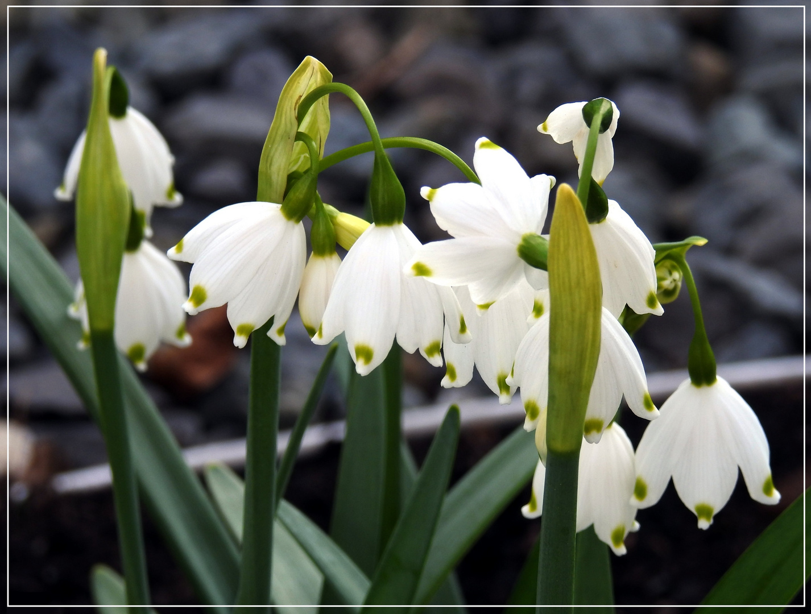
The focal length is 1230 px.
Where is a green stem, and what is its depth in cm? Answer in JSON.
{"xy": [259, 469], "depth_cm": 21.7}
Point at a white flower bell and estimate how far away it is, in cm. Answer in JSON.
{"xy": [485, 227], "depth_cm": 17.6}
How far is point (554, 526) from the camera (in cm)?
18.3
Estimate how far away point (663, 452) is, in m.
0.208
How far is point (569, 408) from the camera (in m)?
0.174
